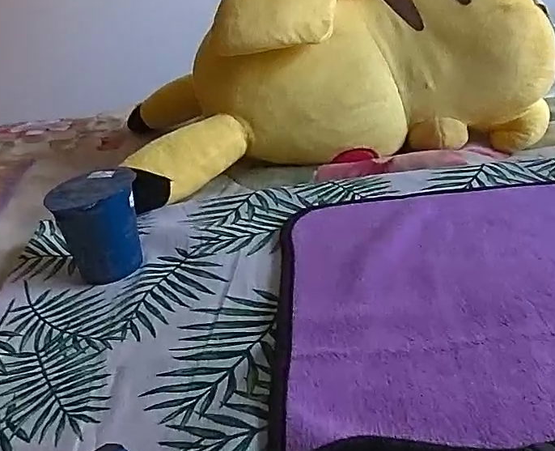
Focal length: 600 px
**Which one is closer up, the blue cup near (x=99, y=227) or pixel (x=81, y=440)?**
Pixel (x=81, y=440).

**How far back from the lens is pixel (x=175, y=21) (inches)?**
Approximately 60.1 inches.

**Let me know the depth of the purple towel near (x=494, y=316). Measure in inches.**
Approximately 12.0 inches.

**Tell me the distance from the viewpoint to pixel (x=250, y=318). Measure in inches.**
Approximately 13.6 inches.

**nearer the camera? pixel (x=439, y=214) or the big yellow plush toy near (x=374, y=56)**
Pixel (x=439, y=214).

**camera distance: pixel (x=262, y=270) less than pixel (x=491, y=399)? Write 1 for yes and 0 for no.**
0

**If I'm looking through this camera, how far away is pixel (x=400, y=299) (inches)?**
Approximately 13.1 inches.

